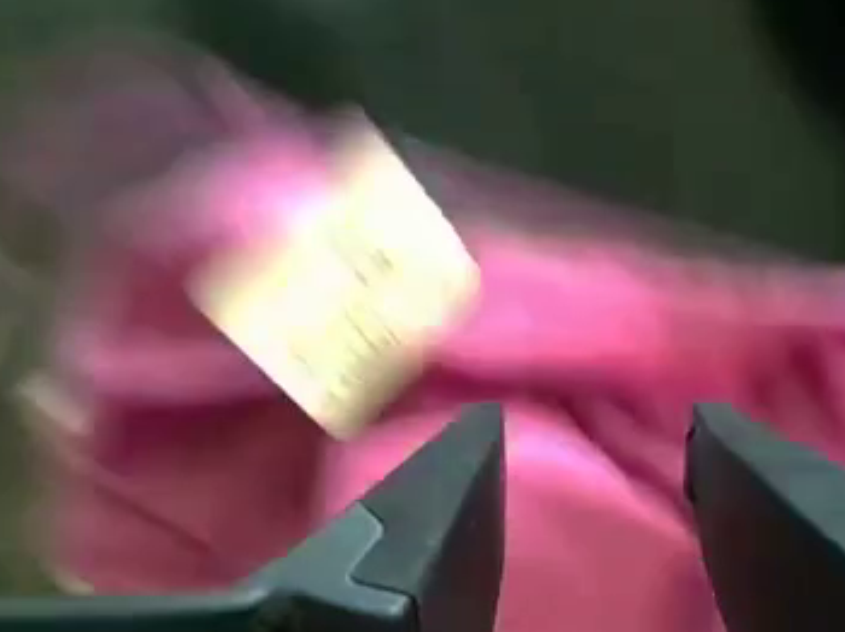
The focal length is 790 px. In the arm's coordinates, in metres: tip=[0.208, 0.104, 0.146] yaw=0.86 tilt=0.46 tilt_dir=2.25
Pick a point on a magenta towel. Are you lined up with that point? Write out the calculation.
Magenta towel: at (624, 348)
Where the gripper would land: (522, 394)
Offset right in the image ≈ 0.019 m
Offset up in the image ≈ 0.013 m
Image right, in the arm's axes = (cos(yaw), sin(yaw)) = (cos(0.86), sin(0.86)) = (0.652, 0.758)
Image up, in the arm's axes = (-sin(yaw), cos(yaw)) = (-0.758, 0.652)
Move = offset right × image right + offset up × image up = 0.019 × (0.652, 0.758) + 0.013 × (-0.758, 0.652) = (0.003, 0.023) m
Goal = tip + move = (0.208, 0.104) + (0.003, 0.023) = (0.211, 0.127) m
Length of the move = √(0.003² + 0.023²) = 0.023 m
Lined up (within 0.02 m)? 0.023 ≥ 0.02, so no
